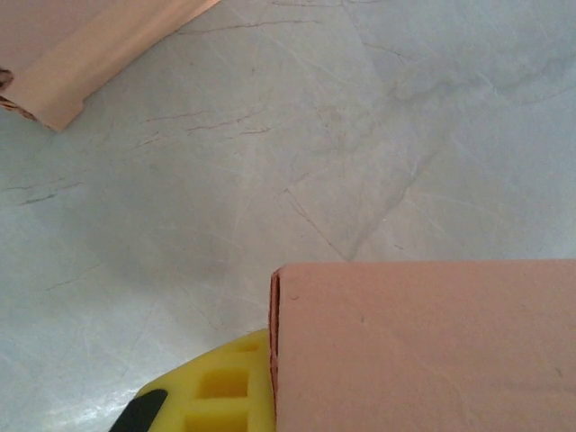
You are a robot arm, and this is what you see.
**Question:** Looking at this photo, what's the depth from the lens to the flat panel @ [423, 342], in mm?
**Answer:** Estimated at 59 mm.

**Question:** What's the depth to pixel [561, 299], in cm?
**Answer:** The camera is 6.6 cm from pixel [561, 299].

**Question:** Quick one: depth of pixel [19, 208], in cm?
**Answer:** Roughly 10.5 cm.

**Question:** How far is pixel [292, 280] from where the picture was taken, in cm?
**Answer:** The depth is 6.7 cm.

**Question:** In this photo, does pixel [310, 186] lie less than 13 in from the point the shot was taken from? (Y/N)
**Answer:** Y.

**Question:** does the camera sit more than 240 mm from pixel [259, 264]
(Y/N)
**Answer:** N.

